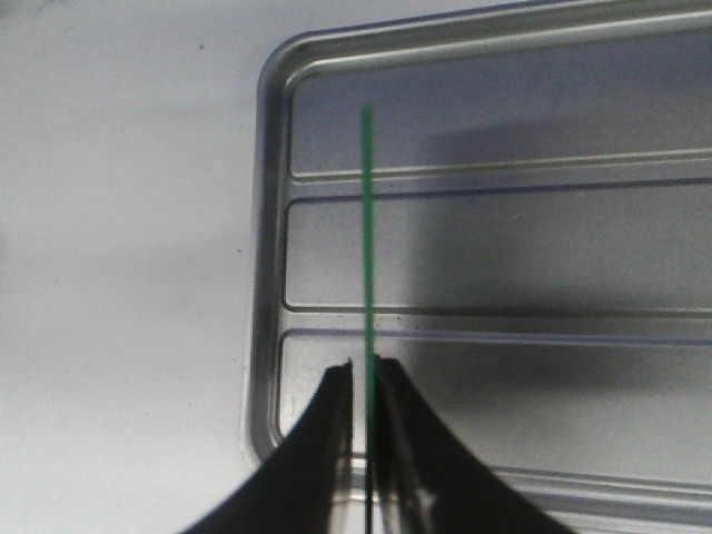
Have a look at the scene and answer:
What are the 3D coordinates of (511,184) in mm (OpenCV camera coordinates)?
(49, -22, 171)

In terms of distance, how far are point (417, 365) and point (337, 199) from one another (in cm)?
6.1

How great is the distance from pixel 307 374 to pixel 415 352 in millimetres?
37

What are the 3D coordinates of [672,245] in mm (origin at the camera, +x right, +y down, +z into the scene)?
(91, -3, 157)

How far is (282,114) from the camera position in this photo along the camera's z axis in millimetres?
195

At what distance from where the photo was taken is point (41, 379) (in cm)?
21.2

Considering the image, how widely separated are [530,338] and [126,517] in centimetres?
15.1

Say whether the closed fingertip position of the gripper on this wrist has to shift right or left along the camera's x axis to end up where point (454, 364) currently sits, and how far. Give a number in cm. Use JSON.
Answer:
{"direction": "right", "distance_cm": 2.8}

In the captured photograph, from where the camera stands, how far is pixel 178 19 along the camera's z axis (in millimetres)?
219

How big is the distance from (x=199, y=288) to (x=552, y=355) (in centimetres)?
12.1

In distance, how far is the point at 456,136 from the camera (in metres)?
0.178

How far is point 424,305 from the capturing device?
173 millimetres

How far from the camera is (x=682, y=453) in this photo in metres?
0.148

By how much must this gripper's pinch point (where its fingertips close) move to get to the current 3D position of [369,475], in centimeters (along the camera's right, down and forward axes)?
(0.1, 2.0, 1.2)

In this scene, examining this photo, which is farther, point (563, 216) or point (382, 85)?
point (382, 85)

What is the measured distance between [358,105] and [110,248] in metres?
0.110

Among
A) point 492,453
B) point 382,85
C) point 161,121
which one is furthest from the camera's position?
point 161,121

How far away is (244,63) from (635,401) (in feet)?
0.566

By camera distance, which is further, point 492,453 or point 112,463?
point 112,463

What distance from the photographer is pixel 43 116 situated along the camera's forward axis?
0.231m

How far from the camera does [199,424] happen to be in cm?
19.1

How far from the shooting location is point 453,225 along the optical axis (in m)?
0.174

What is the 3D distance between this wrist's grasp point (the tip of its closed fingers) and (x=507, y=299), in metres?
0.069

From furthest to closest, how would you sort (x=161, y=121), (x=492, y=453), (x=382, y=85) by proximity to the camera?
(x=161, y=121)
(x=382, y=85)
(x=492, y=453)

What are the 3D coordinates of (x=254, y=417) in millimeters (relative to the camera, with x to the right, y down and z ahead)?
(-32, 54, 180)

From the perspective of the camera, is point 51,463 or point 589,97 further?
point 51,463

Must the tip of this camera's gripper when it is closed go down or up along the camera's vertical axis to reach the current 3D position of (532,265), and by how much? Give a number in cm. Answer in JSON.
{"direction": "up", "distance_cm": 2.9}
